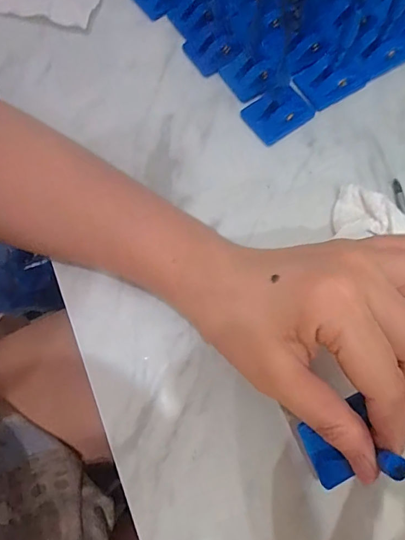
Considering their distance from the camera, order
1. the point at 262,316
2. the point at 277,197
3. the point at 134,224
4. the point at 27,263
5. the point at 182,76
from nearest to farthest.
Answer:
1. the point at 262,316
2. the point at 134,224
3. the point at 277,197
4. the point at 182,76
5. the point at 27,263

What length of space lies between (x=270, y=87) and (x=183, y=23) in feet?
0.301

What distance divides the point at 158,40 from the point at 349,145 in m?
0.169

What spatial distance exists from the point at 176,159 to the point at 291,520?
0.768 ft

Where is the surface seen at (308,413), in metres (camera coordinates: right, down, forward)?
(0.047, 0.063, 0.189)

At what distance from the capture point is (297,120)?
0.300 metres

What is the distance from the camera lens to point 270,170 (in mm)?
296

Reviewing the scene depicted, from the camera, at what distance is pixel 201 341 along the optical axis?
10.41 inches

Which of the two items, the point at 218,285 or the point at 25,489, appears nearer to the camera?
the point at 218,285

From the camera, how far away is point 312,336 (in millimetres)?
181

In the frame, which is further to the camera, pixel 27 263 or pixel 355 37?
pixel 27 263

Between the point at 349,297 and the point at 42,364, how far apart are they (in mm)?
284

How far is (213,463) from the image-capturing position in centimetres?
24.4

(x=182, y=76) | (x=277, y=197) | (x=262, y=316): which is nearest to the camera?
(x=262, y=316)

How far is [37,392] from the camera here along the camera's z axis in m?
0.371

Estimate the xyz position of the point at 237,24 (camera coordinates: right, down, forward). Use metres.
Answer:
(0.027, -0.186, 0.319)

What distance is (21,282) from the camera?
2.688ft

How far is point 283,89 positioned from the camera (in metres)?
0.301

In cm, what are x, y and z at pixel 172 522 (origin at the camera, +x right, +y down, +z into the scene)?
(-1.6, 13.7, 23.5)

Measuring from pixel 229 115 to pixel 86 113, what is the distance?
106 mm

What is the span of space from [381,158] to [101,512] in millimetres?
366

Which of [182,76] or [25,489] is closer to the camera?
[182,76]

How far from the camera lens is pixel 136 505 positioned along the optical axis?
0.782 feet
